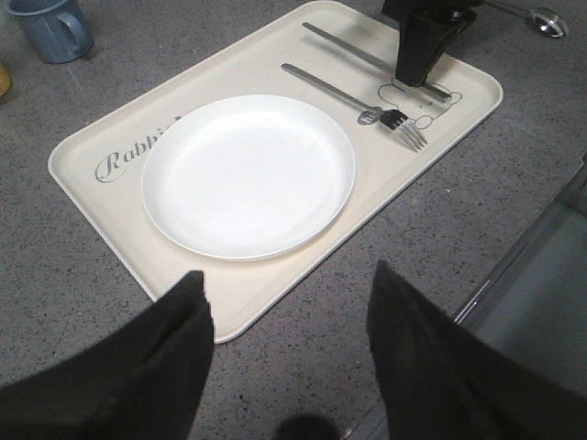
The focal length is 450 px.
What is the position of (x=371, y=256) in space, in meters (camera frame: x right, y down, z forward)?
(0.059, 0.044, 0.346)

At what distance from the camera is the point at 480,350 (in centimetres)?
8.0

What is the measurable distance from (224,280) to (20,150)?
264 mm

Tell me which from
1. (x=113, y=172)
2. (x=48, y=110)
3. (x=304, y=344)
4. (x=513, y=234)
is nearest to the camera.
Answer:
(x=304, y=344)

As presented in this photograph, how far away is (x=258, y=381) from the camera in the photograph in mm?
296

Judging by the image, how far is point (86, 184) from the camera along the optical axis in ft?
1.349

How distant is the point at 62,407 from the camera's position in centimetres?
6.1

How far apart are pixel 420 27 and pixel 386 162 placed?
119 mm

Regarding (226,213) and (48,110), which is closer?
(226,213)

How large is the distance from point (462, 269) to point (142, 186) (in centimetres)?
26.4

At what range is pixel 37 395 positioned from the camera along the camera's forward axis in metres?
0.064

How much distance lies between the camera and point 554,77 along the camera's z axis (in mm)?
452

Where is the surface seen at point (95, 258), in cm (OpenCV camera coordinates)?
(-16.0, 4.7, 36.4)

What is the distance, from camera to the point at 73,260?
0.364m

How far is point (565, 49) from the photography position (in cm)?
47.7

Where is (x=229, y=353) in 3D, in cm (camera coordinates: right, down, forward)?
(-4.4, 10.5, 30.9)

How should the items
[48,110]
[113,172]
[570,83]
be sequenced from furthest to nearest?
[48,110] → [570,83] → [113,172]

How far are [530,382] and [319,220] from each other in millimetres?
297

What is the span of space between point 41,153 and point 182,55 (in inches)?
7.46

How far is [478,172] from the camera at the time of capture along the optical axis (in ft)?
1.270

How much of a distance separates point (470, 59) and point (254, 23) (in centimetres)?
25.7

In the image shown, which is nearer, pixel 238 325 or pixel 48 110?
pixel 238 325

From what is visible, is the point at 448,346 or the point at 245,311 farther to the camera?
the point at 245,311
